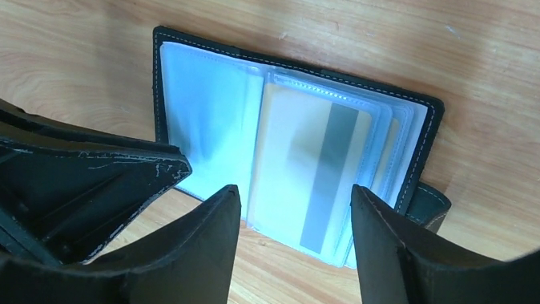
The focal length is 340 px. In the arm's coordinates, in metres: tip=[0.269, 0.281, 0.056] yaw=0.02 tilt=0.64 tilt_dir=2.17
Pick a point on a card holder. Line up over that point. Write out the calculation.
Card holder: pixel (289, 129)
Spot straight below the gripper: (308, 167)
Offset right in the picture ≈ -0.010 m
Offset up in the picture ≈ 0.020 m
Picture right, in the arm's axes = (cos(yaw), sin(yaw)) = (cos(0.02), sin(0.02)) = (1.000, 0.020)
Picture up, in the arm's axes = (-sin(yaw), cos(yaw)) = (-0.020, 1.000)
Move = offset right × picture right + offset up × picture up = -0.010 × (1.000, 0.020) + 0.020 × (-0.020, 1.000) = (-0.010, 0.020) m
New position = tip + move = (0.269, 0.281) + (-0.010, 0.020) = (0.259, 0.301) m
Distance to move = √((-0.010)² + 0.020²) = 0.022 m
Lined up already (within 0.02 m)? 0.022 ≥ 0.02, so no
